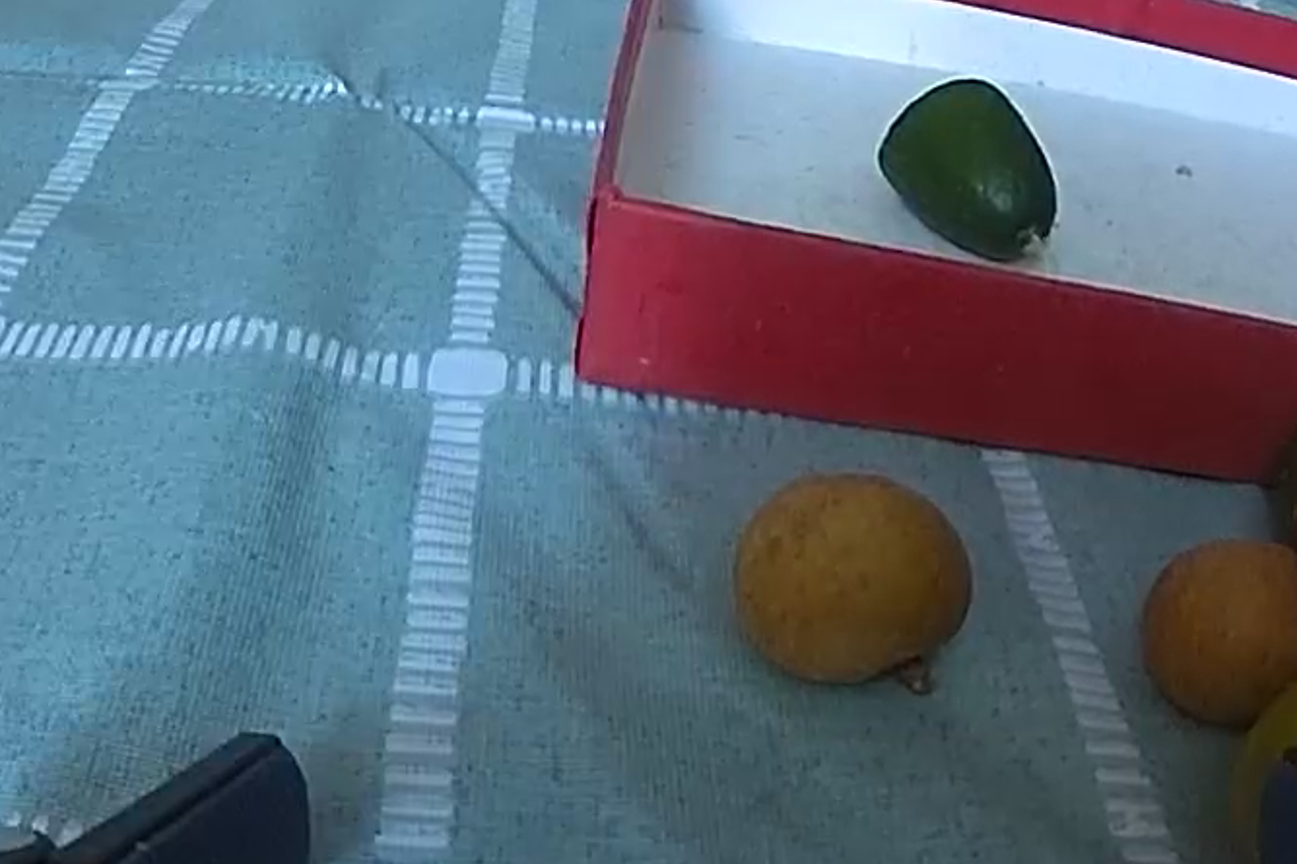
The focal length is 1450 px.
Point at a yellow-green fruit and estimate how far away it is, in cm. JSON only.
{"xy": [851, 573], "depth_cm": 17.7}
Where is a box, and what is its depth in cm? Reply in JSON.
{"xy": [1284, 197], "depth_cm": 36.0}
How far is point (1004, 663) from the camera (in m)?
0.198
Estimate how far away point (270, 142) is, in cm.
28.6
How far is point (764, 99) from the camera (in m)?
0.348
